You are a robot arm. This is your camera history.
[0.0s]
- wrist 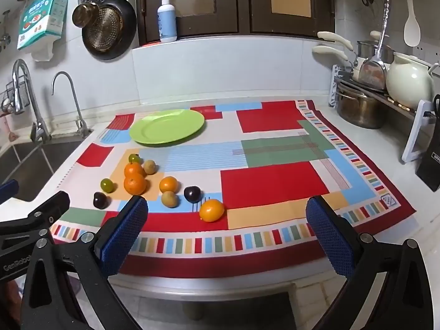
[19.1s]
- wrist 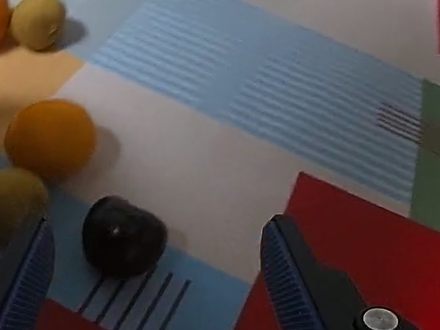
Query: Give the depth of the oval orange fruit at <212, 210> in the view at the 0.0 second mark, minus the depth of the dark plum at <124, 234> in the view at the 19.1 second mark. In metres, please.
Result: 0.105 m.
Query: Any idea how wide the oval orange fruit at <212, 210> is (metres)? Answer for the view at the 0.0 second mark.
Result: 0.038 m.
